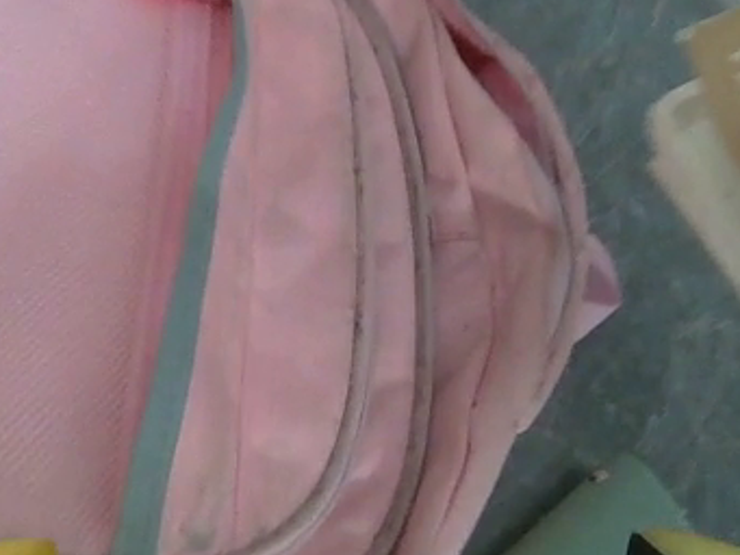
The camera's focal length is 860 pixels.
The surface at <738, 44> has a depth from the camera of seventeen centimetres.
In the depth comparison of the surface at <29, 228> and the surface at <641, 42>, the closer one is the surface at <29, 228>.
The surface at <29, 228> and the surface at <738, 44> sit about seventeen centimetres from each other.
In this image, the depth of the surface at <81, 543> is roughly eighteen centimetres.
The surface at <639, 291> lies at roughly thirty-eight centimetres from the camera.
